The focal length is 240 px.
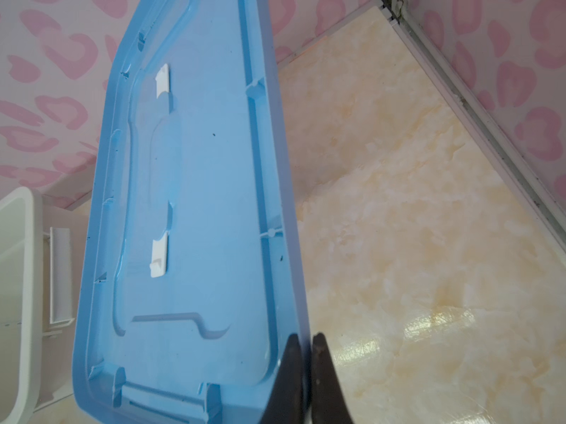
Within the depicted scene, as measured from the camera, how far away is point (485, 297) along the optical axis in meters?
0.239

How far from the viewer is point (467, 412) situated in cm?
22.6

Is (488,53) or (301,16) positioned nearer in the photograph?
(488,53)

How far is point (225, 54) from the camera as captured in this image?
0.151m

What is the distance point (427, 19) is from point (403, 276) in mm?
378

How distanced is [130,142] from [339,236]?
0.249 meters

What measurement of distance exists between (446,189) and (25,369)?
17.88 inches

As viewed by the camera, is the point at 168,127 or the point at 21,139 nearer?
the point at 168,127

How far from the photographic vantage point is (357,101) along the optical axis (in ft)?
1.146

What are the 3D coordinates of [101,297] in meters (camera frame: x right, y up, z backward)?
(-0.162, -0.072, -0.229)

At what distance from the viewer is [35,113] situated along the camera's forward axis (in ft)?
1.339

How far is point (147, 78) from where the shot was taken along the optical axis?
22.9 cm

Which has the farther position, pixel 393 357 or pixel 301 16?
pixel 301 16

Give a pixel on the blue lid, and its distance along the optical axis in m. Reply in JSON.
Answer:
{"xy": [186, 220], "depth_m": 0.158}

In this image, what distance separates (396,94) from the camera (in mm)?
326

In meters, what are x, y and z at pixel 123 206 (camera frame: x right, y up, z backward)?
(-0.140, 0.004, -0.225)

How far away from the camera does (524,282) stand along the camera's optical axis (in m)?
0.228

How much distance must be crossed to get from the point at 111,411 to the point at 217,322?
12.2 centimetres
